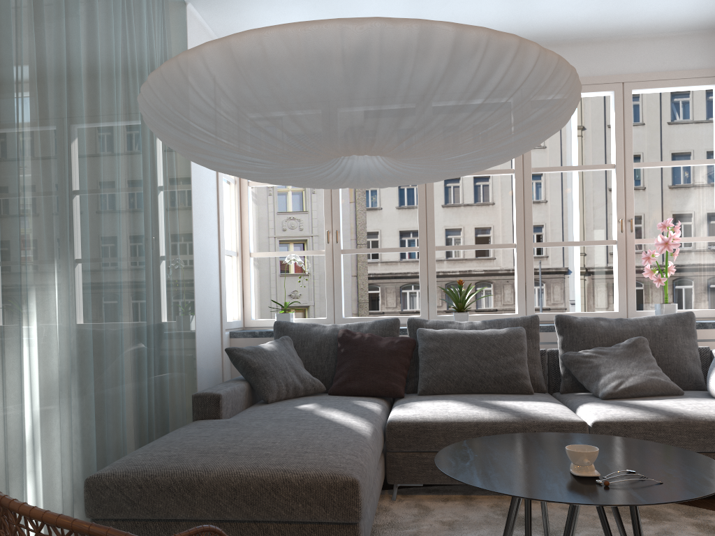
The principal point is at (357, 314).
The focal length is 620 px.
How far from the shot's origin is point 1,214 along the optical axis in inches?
79.8

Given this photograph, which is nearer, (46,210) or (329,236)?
(46,210)

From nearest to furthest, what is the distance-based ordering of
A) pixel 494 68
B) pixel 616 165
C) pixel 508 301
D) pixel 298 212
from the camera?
pixel 494 68
pixel 616 165
pixel 508 301
pixel 298 212

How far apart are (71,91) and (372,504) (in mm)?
2008

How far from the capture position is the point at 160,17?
329cm

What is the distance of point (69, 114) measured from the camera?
2428 mm

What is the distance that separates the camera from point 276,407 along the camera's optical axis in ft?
10.8

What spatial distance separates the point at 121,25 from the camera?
9.39ft

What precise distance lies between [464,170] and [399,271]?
193 ft

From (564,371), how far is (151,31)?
296 centimetres

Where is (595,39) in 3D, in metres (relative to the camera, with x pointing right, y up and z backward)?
(1.66, 1.91, -4.30)

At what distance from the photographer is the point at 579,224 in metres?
51.9

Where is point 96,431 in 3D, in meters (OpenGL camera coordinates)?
(-1.09, -0.49, -2.57)

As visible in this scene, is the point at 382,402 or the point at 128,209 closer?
the point at 128,209

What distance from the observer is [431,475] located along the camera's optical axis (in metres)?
2.96

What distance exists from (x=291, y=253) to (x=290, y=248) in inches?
2321

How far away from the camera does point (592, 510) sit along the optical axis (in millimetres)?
2803

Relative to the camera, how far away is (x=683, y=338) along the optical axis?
3.65 metres

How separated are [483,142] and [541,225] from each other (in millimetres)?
56440

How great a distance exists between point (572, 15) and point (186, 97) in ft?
10.5

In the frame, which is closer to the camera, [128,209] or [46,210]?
[46,210]

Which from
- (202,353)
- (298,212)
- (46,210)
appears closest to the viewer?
(46,210)

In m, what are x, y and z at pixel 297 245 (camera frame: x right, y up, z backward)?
(-6.06, 7.02, -62.69)
